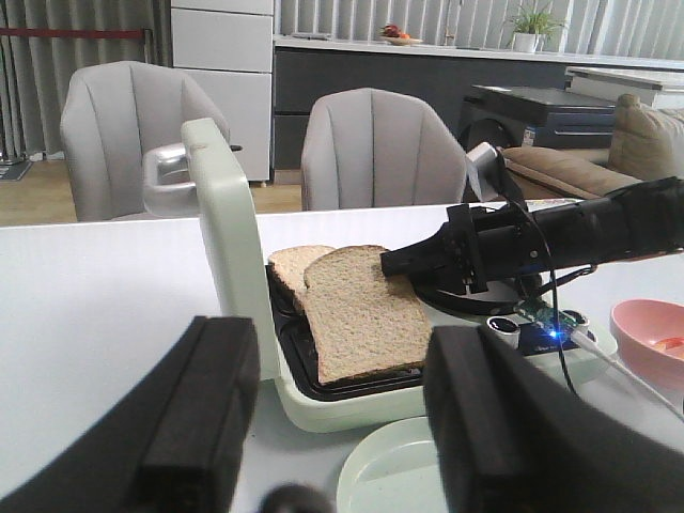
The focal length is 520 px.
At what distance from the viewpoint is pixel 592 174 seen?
1671 millimetres

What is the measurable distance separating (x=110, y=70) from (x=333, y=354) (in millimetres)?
1478

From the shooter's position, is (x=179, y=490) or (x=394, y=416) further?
(x=394, y=416)

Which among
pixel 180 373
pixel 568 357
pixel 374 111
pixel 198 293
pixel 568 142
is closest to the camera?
pixel 180 373

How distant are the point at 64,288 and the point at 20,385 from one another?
19.0 centimetres

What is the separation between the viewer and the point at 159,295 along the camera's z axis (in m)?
0.67

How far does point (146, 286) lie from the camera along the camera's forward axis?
684mm

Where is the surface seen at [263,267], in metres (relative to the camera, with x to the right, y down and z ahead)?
(-0.054, 0.024, 0.354)

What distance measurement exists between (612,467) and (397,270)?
0.43m

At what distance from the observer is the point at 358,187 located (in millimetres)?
1498

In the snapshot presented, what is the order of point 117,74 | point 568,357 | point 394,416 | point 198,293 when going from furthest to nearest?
point 117,74 > point 198,293 > point 568,357 > point 394,416

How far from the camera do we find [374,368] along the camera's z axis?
1.465ft

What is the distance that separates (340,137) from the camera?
4.736 ft

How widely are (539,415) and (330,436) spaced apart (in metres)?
0.41

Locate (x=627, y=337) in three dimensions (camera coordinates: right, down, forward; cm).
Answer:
(29.5, 10.8, 54.7)

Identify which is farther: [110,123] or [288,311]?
[110,123]

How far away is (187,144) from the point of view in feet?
1.49

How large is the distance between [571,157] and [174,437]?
6.329ft

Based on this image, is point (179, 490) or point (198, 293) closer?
point (179, 490)

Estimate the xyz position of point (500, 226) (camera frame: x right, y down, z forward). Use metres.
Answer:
(0.139, -0.006, 0.464)

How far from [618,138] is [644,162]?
0.12m

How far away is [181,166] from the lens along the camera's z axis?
18.45 inches

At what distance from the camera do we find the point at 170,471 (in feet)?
0.24
